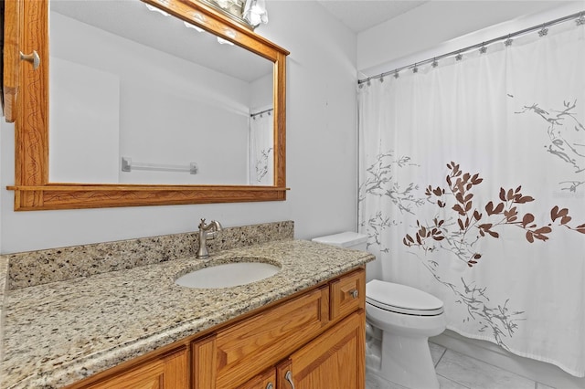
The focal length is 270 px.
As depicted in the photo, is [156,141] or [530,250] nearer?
[156,141]

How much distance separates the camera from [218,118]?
1359mm

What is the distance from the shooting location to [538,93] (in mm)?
1521

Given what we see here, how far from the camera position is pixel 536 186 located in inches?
60.1

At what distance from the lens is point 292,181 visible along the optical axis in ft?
5.61

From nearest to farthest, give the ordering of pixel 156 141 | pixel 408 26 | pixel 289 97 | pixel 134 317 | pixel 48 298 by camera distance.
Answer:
1. pixel 134 317
2. pixel 48 298
3. pixel 156 141
4. pixel 289 97
5. pixel 408 26

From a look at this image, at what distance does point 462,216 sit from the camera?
177 cm

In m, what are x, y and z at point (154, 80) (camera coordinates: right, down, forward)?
(-0.58, -0.48, 1.15)

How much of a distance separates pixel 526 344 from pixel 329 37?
7.55ft

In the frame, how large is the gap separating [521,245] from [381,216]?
85 centimetres

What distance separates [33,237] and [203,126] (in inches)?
29.4

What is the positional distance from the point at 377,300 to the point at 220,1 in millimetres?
1797

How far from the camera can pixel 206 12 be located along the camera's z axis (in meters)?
1.27

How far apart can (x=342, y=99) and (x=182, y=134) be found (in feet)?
4.40

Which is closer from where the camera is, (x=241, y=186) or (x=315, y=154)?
(x=241, y=186)

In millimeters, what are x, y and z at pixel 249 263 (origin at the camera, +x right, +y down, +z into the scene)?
(-193, 306, 1219)

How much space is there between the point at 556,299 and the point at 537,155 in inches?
30.7

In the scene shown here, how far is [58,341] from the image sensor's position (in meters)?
0.53

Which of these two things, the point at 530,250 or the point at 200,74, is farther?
the point at 530,250

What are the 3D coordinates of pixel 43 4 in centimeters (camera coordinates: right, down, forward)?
(-81, -62, 90)

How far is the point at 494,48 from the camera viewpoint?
1.66 m

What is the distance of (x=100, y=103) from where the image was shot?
1000 millimetres

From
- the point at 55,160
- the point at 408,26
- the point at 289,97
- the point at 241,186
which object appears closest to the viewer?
the point at 55,160
